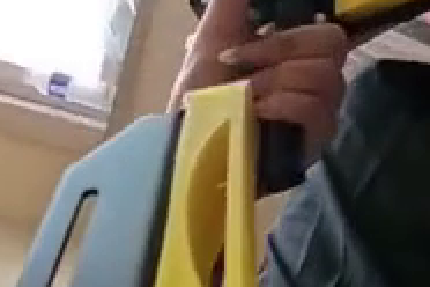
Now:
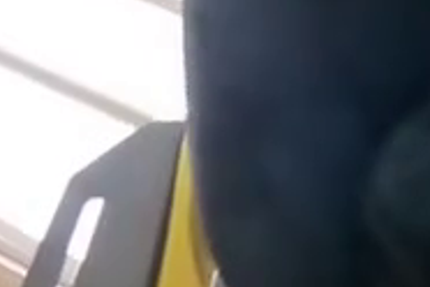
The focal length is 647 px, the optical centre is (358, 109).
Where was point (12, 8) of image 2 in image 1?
out of view
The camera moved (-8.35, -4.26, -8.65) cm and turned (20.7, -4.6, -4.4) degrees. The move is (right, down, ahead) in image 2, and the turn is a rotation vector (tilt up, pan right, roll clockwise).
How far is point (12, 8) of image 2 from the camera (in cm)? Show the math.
In image 1: out of view, so can't triangulate
Depth by eye ≈ 193.9 cm
